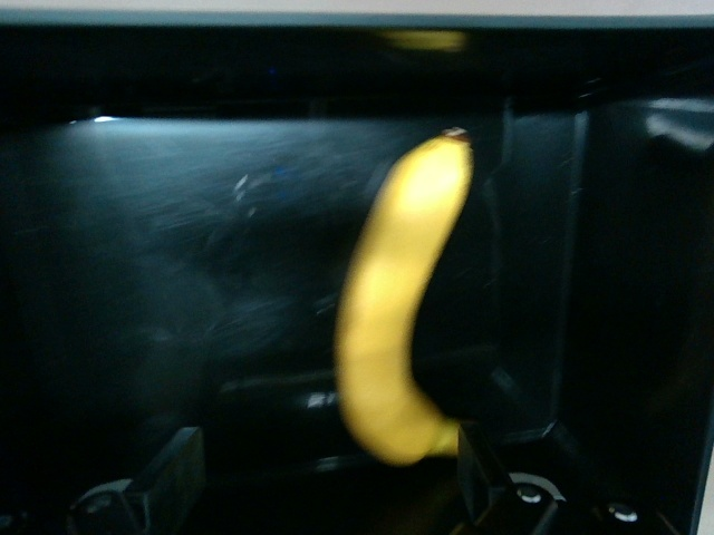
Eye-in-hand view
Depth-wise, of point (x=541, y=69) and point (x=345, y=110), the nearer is point (x=541, y=69).
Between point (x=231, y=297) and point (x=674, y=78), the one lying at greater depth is point (x=231, y=297).
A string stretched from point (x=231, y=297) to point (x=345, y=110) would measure 116 mm.
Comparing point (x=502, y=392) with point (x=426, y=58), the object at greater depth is point (x=502, y=392).
